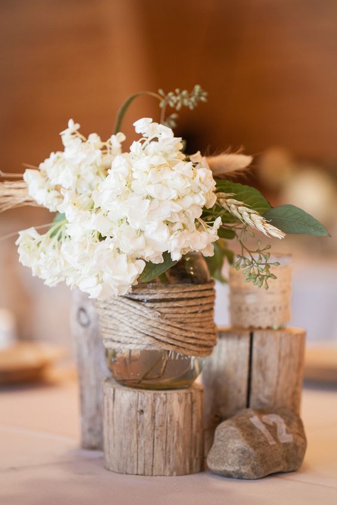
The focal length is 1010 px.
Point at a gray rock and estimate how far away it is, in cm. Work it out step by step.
Location: (257, 443)
Edge pixels: (207, 456), (304, 433)
Apparent size = sqrt((304 - 207)**2 + (456 - 433)**2) = 100 px
True size ~ 7.5 cm
Depth = focal length * true size / apparent size = 1010 * 7.5 / 100 = 75.8 cm
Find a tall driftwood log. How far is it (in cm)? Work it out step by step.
Location: (89, 369)
Edge pixels: (83, 293), (95, 448)
Apparent size = sqrt((95 - 83)**2 + (448 - 293)**2) = 155 px
True size ~ 13.7 cm
Depth = focal length * true size / apparent size = 1010 * 13.7 / 155 = 89.3 cm
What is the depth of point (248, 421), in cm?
78.6
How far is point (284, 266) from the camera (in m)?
0.84
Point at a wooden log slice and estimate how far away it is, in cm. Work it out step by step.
Location: (152, 430)
Edge pixels: (103, 419), (202, 442)
Apparent size = sqrt((202 - 103)**2 + (442 - 419)**2) = 102 px
True size ~ 7.8 cm
Depth = focal length * true size / apparent size = 1010 * 7.8 / 102 = 77.2 cm
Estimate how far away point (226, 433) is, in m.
0.77
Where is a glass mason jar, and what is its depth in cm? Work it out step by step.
Location: (157, 359)
Edge pixels: (141, 388), (199, 253)
Apparent size = sqrt((199 - 141)**2 + (388 - 253)**2) = 147 px
True size ~ 11.3 cm
Depth = focal length * true size / apparent size = 1010 * 11.3 / 147 = 77.6 cm
